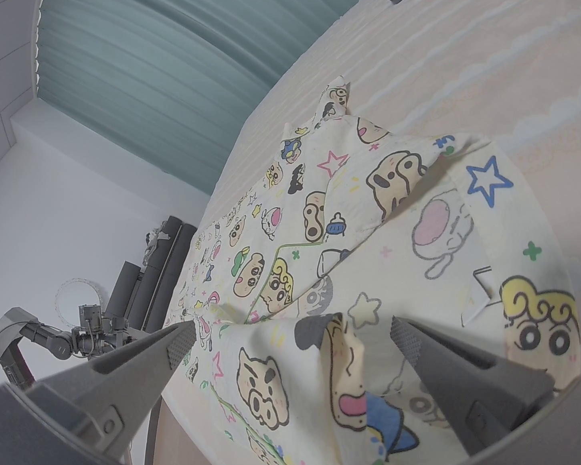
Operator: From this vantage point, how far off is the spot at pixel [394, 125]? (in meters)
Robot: 0.160 meters
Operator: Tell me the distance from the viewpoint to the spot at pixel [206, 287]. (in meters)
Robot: 0.346 meters
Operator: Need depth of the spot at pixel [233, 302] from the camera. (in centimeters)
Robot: 24.1 centimeters
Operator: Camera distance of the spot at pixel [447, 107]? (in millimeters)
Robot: 118 millimeters
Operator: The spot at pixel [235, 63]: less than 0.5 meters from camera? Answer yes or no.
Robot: no
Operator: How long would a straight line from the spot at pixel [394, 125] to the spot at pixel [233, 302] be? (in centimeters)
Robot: 25.5 centimeters
